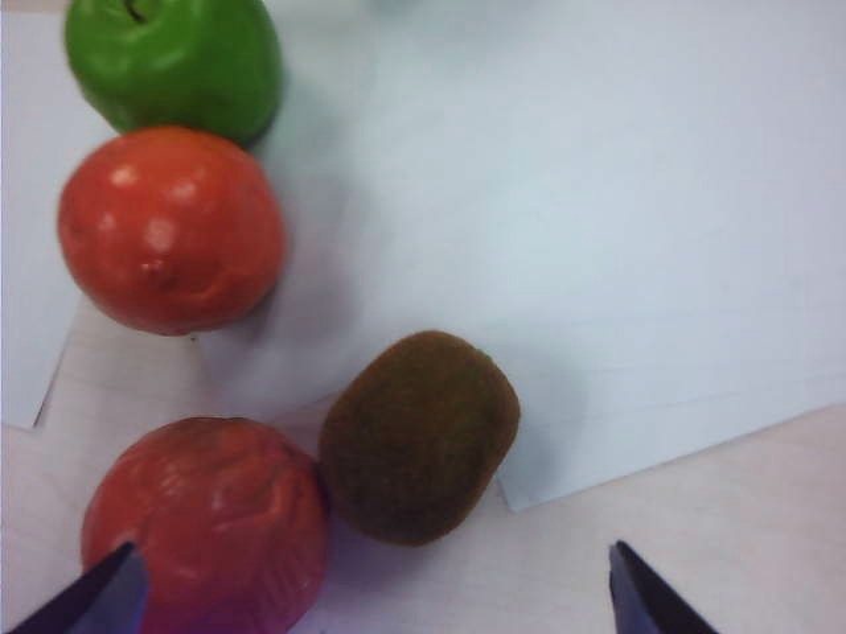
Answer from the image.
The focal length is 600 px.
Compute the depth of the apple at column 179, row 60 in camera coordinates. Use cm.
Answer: 21.6 centimeters
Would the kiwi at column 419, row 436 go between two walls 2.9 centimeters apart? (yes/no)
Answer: No
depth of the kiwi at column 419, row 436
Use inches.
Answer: 7.2 inches
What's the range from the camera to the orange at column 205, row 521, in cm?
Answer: 17.0 centimeters
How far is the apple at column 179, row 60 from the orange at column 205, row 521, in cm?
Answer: 15.9 centimeters
